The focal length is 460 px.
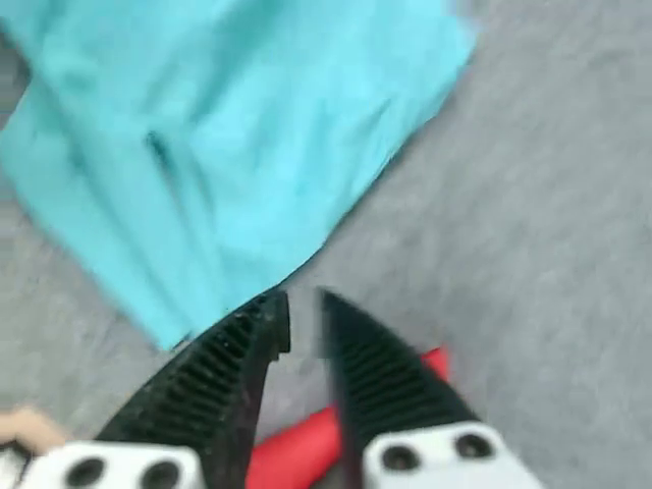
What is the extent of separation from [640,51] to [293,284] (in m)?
0.267

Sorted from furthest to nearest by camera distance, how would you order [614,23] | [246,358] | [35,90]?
[614,23] > [35,90] > [246,358]

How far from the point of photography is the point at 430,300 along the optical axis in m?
0.261

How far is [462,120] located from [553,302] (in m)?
0.128

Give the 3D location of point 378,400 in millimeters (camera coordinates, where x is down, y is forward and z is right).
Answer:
(31, 89, 11)

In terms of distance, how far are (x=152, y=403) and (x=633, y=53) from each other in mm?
342

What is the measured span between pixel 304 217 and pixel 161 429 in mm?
161

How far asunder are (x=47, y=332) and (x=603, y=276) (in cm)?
31.8

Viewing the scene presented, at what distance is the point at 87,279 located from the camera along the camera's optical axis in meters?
0.207

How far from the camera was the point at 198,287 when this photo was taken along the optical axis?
0.727 feet

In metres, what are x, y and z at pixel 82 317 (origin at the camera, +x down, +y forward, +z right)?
(0.036, 0.207, -0.106)

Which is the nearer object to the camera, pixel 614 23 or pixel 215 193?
pixel 215 193

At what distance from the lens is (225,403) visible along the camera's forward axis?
89 mm

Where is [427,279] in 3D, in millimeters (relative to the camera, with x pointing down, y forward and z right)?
(24, 260, 60)

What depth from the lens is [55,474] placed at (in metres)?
0.070

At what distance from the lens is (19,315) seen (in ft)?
0.657

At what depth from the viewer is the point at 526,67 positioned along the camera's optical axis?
10.58 inches

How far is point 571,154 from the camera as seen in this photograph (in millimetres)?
284

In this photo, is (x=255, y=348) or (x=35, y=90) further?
(x=35, y=90)

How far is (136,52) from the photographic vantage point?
20.7 cm

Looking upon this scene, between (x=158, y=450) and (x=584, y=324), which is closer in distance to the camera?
(x=158, y=450)

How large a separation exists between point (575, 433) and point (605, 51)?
243 millimetres

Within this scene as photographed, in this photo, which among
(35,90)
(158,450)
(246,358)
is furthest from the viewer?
(35,90)
